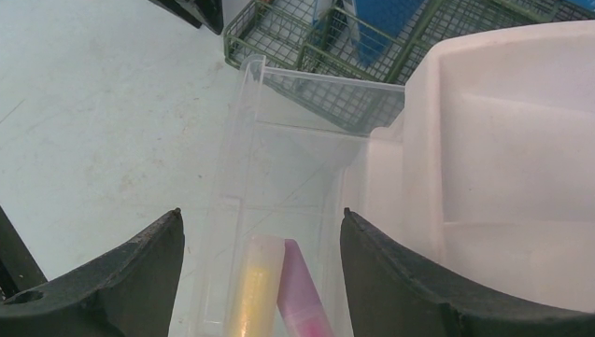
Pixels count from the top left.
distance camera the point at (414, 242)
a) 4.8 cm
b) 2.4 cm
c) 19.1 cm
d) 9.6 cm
c

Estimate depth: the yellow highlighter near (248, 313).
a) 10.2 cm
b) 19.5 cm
b

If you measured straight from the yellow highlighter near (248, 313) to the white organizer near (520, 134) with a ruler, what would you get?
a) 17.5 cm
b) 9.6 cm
a

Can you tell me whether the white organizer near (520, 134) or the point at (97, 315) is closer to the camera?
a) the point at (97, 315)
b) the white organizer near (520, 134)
a

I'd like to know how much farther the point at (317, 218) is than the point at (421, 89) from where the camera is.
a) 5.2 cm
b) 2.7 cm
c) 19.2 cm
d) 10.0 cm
c

